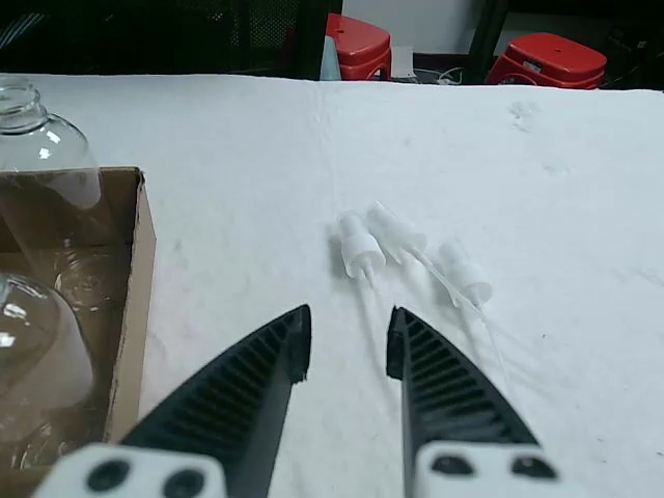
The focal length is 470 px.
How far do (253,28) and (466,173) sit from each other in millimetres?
369

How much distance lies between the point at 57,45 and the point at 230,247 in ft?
1.47

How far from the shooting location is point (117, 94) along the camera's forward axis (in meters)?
0.45

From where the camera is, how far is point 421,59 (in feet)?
5.13

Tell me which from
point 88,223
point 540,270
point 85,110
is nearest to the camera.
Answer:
point 88,223

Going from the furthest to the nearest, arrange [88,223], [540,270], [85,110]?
[85,110]
[540,270]
[88,223]

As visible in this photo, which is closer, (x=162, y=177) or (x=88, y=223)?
(x=88, y=223)

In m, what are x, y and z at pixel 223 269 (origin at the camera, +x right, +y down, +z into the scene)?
(-0.067, 0.018, 0.308)

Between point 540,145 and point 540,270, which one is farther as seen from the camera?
point 540,145

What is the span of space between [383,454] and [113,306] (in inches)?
6.86

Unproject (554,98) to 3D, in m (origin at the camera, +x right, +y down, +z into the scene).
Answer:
(0.248, -0.157, 0.515)

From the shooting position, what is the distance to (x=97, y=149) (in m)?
0.39

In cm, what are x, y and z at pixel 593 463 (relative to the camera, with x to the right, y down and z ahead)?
(13.6, 11.2, 23.9)

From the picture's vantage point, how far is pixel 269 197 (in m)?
0.36

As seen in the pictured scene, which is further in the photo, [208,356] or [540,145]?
[540,145]

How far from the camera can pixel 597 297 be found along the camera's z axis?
1.043 ft

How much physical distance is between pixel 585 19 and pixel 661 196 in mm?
1406

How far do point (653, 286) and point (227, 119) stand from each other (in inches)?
14.38

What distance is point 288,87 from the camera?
1.588 ft

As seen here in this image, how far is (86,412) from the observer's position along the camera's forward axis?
0.773 ft

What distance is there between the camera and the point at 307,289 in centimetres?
30.1

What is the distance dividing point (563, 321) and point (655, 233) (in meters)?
0.14

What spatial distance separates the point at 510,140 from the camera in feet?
1.47
